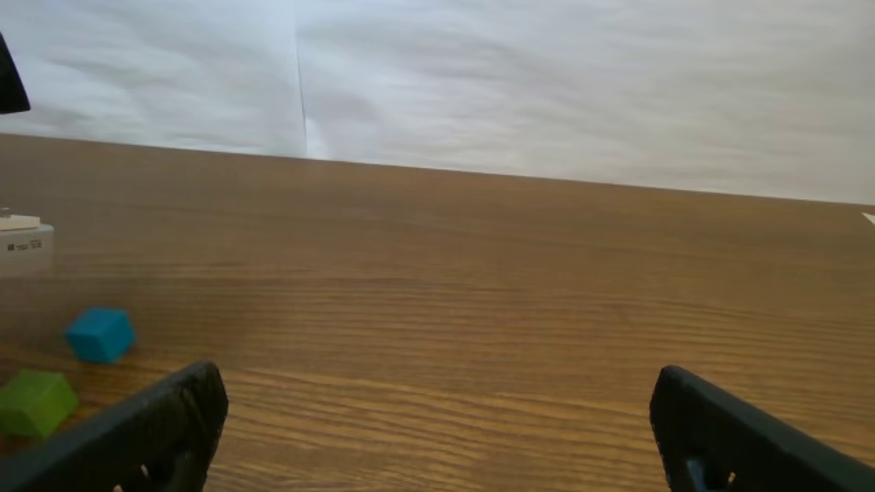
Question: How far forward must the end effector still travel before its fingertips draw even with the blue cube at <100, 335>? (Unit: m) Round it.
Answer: approximately 0.16 m

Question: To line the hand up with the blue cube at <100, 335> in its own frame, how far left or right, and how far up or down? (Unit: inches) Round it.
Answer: left by 9 in, down by 5 in

